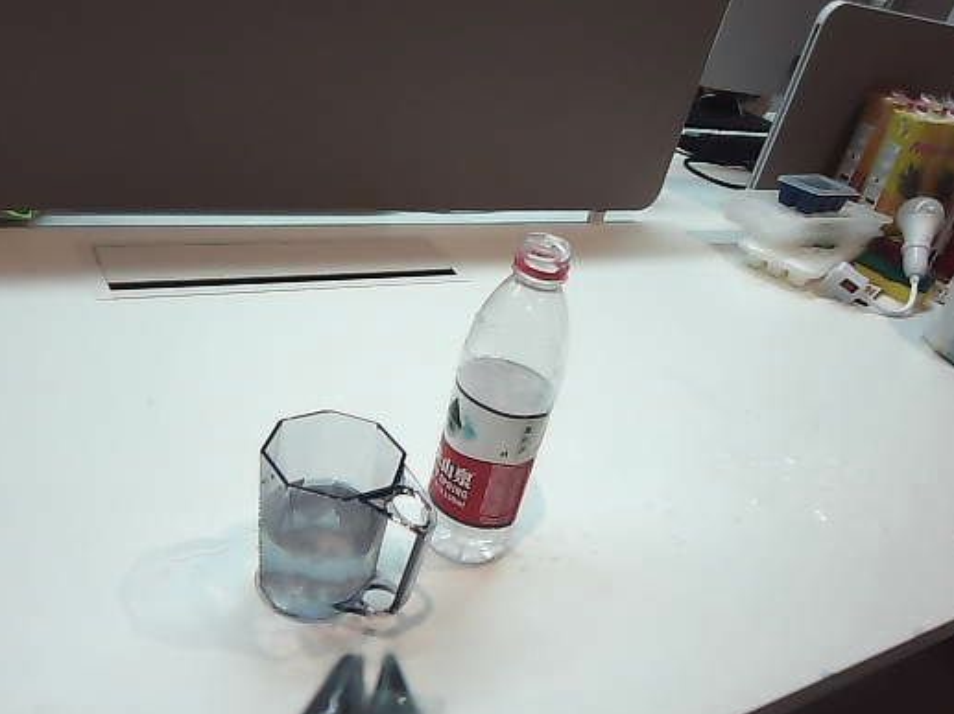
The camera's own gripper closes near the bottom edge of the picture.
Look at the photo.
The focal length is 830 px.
- What's the left-right separation from the fingertips to the bottle seen at (515, 345) (cm)? No need to be exact. Leave out the unit. Positive means right.
= 4
- How far ahead along the tool axis is the bottle seen at (515, 345) from the TCP (cm)? No need to be exact. Leave out the unit.
= 36
